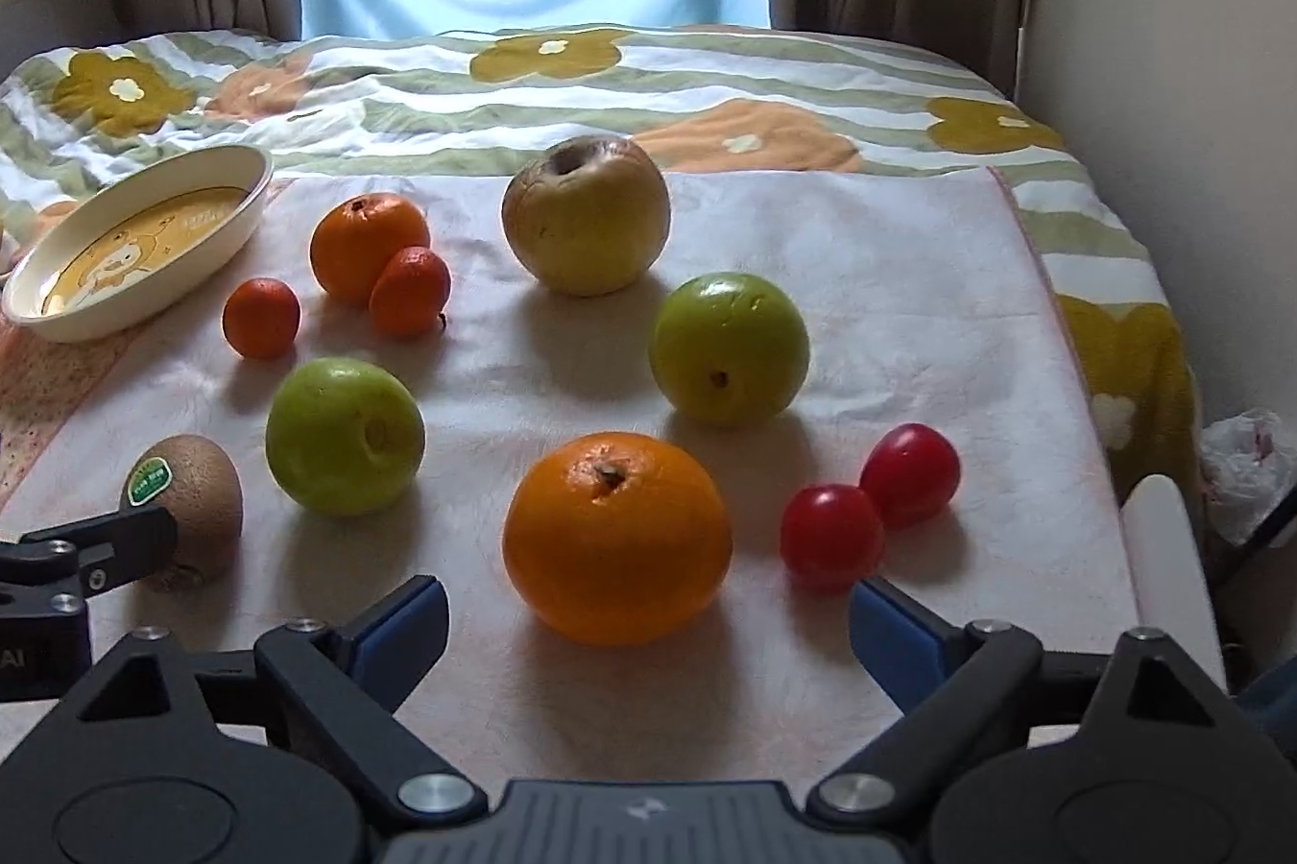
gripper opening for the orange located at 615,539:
5.9cm
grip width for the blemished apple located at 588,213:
6.9cm
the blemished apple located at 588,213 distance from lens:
27.6cm
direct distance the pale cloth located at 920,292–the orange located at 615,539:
20.7cm
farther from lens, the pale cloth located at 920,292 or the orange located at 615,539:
the pale cloth
